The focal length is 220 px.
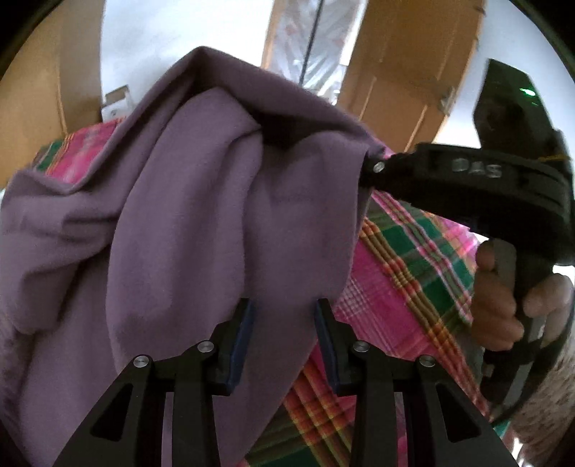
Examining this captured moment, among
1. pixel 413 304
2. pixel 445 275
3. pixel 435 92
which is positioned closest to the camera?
pixel 413 304

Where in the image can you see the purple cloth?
(187,223)

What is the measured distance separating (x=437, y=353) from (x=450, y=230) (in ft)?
0.669

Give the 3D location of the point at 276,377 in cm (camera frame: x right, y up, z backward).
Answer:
(-0.6, -7.6, -11.4)

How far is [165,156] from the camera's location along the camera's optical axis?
118mm

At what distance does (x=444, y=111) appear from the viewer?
32.28 inches

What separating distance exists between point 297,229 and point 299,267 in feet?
0.079

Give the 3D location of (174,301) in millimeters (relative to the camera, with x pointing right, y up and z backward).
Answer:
(-60, -29, -106)

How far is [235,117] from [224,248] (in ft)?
0.305

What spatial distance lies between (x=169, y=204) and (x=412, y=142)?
1459 mm

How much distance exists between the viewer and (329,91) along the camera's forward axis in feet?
5.250

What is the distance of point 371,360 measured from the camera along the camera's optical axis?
0.225ft

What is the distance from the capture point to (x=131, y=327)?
0.303ft

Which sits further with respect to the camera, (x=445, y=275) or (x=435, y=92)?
(x=435, y=92)

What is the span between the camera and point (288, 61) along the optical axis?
1248 mm

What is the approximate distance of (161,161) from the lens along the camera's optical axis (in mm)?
117

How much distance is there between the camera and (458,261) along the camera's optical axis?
0.226 m

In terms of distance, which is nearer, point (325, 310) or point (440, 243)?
point (325, 310)
